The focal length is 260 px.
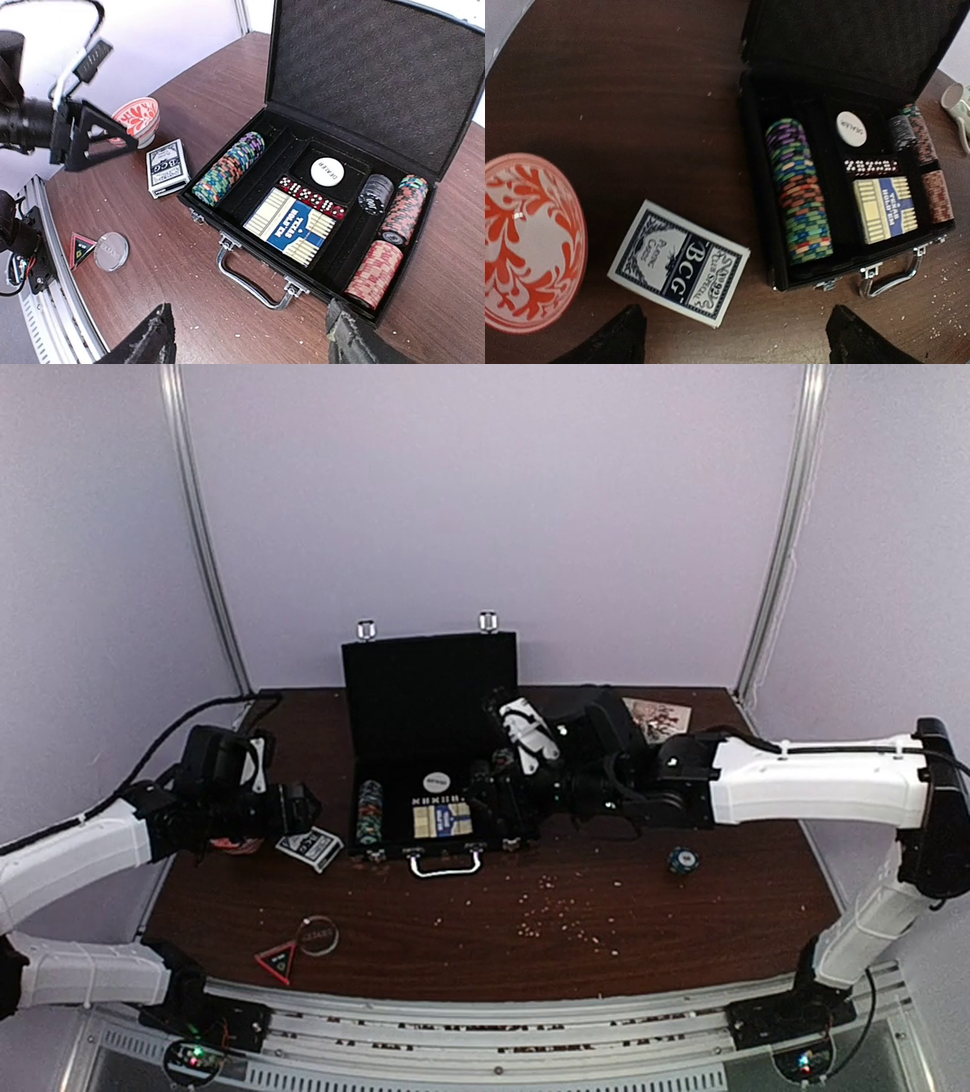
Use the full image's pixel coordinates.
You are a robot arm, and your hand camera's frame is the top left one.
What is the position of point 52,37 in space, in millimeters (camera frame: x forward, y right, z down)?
(369, -403, -296)

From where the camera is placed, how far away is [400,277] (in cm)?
23.2

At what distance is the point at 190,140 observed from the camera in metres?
0.447

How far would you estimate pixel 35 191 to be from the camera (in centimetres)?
45.9

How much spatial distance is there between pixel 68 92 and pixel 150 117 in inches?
9.64

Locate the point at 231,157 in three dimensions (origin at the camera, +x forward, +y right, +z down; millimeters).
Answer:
(348, -20, -31)

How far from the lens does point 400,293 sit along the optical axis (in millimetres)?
246

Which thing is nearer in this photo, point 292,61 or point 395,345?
point 395,345

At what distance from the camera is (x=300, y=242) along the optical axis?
28.1cm

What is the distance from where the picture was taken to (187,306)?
0.286m

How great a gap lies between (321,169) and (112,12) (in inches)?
21.71

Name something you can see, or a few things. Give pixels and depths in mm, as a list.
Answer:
- white dealer button (327,172): 347 mm
- boxed deck (295,222): 295 mm

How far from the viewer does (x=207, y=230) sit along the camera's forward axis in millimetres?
342

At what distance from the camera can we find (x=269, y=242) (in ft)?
0.945

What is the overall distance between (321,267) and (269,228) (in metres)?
0.076

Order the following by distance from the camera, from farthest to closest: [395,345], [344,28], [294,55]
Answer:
1. [294,55]
2. [344,28]
3. [395,345]

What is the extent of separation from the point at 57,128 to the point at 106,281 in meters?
0.230
